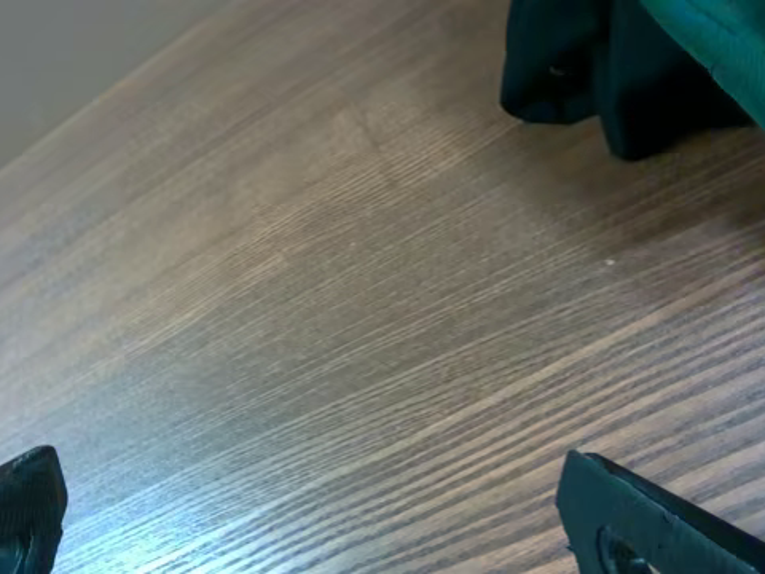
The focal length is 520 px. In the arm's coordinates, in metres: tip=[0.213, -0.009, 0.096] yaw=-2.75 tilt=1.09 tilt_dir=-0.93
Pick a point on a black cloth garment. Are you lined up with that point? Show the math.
Black cloth garment: at (595, 62)
Spot straight below the gripper: (463, 552)
Error right in the picture ≈ 0.092 m
Error up in the picture ≈ 0.180 m
Picture right, in the arm's axes = (cos(yaw), sin(yaw)) = (cos(-2.75), sin(-2.75)) = (-0.924, -0.382)
Picture up, in the arm's axes = (-sin(yaw), cos(yaw)) = (0.382, -0.924)
Move = error right × picture right + error up × picture up = 0.092 × (-0.924, -0.382) + 0.180 × (0.382, -0.924) = (-0.016, -0.201) m
Target = tip + move = (0.213, -0.009) + (-0.016, -0.201) = (0.197, -0.210) m
Length of the move = √((-0.016)² + (-0.201)²) = 0.202 m
Lined up (within 0.02 m)? 0.202 ≥ 0.02, so no
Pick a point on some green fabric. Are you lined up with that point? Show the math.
Green fabric: at (762, 42)
Spot straight below the gripper: (463, 552)
Error right in the picture ≈ 0.117 m
Error up in the picture ≈ 0.111 m
Picture right, in the arm's axes = (cos(yaw), sin(yaw)) = (cos(-2.75), sin(-2.75)) = (-0.924, -0.382)
Picture up, in the arm's axes = (-sin(yaw), cos(yaw)) = (0.382, -0.924)
Move = error right × picture right + error up × picture up = 0.117 × (-0.924, -0.382) + 0.111 × (0.382, -0.924) = (-0.066, -0.147) m
Target = tip + move = (0.213, -0.009) + (-0.066, -0.147) = (0.147, -0.156) m
Length of the move = √((-0.066)² + (-0.147)²) = 0.161 m
Lined up (within 0.02 m)? 0.161 ≥ 0.02, so no
